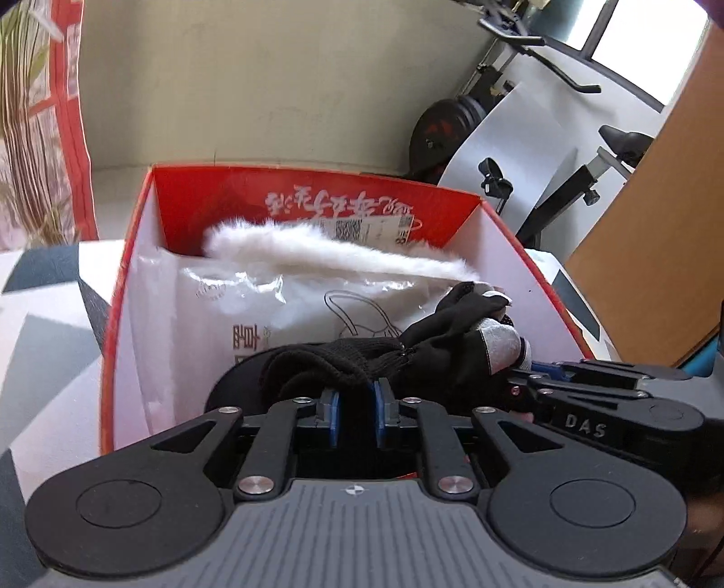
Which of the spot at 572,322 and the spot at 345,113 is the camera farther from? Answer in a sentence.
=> Depth comparison of the spot at 572,322 and the spot at 345,113: the farther is the spot at 345,113.
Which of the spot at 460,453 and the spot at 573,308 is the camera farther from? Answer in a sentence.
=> Depth comparison of the spot at 460,453 and the spot at 573,308: the farther is the spot at 573,308.
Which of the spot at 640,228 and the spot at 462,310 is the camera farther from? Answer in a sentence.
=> Depth comparison of the spot at 640,228 and the spot at 462,310: the farther is the spot at 640,228.
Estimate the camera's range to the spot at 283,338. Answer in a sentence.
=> The spot at 283,338 lies at roughly 19.7 cm from the camera.
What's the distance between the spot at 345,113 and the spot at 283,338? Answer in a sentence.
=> The straight-line distance between the spot at 345,113 and the spot at 283,338 is 149.7 cm.
